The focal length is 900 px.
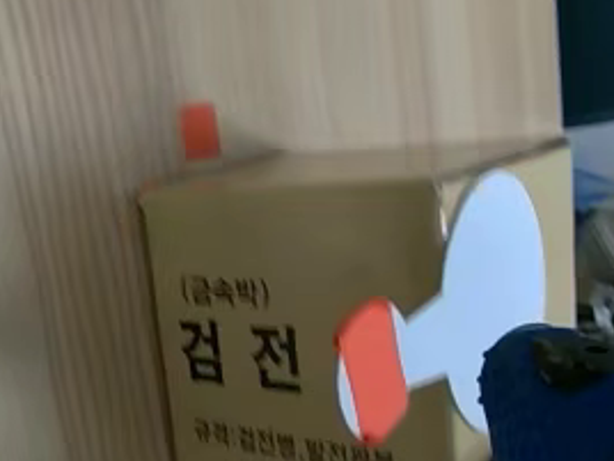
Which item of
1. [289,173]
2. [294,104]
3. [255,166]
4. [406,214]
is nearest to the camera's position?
[406,214]

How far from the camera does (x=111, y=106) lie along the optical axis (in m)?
0.275

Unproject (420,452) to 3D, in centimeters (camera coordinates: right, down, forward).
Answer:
(2.9, 5.8, 23.5)

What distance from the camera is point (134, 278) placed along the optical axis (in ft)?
0.922

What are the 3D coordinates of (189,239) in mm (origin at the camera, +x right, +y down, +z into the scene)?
(-36, 3, 269)

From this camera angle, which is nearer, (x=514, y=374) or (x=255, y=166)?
(x=514, y=374)

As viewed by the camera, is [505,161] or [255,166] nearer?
[505,161]

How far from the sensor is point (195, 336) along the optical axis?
274mm

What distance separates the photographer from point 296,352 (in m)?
0.253

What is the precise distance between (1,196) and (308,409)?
104mm

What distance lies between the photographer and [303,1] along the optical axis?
365 mm

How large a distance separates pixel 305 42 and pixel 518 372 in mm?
275

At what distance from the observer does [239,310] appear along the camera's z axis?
0.262m

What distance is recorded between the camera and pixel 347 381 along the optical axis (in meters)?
0.192

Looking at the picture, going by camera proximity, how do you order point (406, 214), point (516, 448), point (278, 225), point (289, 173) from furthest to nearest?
point (289, 173), point (278, 225), point (406, 214), point (516, 448)

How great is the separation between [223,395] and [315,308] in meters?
0.047

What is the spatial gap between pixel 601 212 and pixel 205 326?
192.8cm

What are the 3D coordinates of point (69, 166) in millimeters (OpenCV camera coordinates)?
(-70, -19, 260)

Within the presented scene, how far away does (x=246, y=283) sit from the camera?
0.850 ft

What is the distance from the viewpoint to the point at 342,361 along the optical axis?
19.0 cm

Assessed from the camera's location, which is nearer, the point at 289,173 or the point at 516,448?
the point at 516,448

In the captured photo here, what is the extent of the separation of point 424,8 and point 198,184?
220 millimetres

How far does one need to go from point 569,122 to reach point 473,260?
0.452 m
